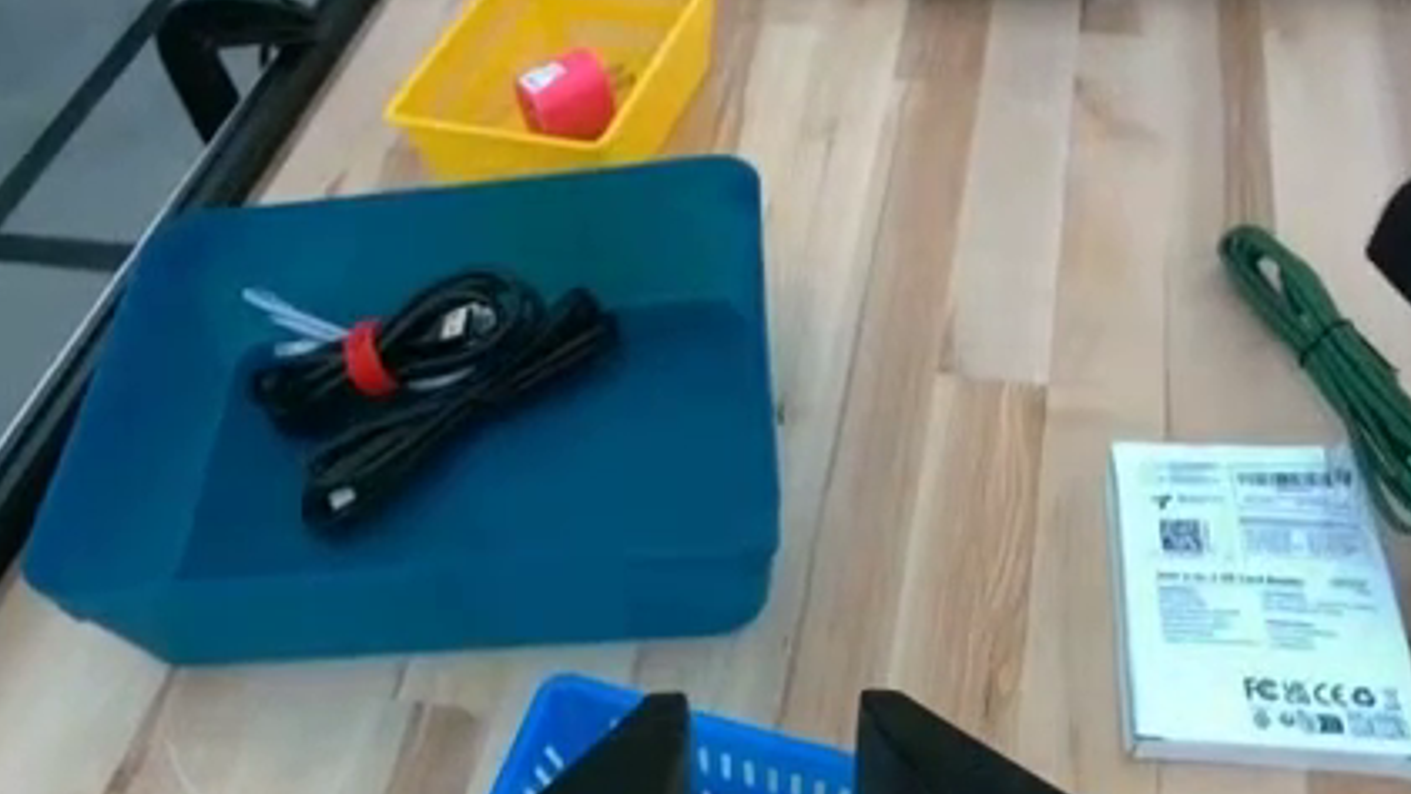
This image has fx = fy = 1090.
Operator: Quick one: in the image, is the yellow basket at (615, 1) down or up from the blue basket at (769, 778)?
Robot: up
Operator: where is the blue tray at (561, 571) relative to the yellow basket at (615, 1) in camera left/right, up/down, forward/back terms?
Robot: left: 0.1 inches, then down: 11.8 inches, then back: 8.9 inches
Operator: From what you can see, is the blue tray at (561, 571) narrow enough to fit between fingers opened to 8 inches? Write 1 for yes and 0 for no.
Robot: 0
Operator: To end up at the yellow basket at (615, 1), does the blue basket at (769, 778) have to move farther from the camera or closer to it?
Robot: farther
